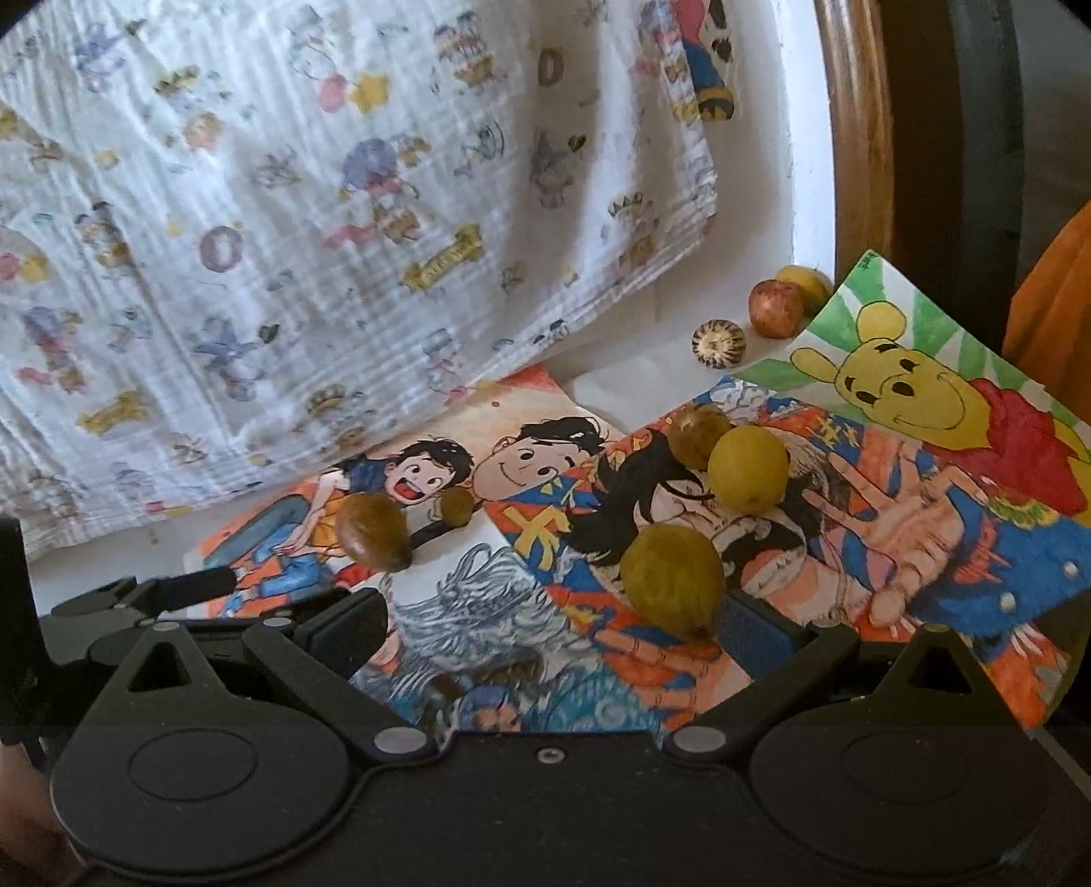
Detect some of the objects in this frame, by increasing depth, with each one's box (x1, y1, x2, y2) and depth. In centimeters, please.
- yellow-green round fruit: [620, 523, 726, 639]; 24.7 cm
- colorful painting: [486, 377, 1091, 729]; 28.5 cm
- colorful painting: [352, 512, 659, 738]; 29.1 cm
- yellow-green round fruit: [708, 425, 790, 514]; 30.6 cm
- yellow-green round fruit: [666, 404, 733, 471]; 35.2 cm
- colorful painting: [736, 252, 1091, 524]; 43.0 cm
- colorful painting: [187, 368, 620, 618]; 44.9 cm
- brown round fruit: [748, 280, 805, 339]; 47.1 cm
- yellow-green round fruit: [775, 265, 832, 316]; 49.3 cm

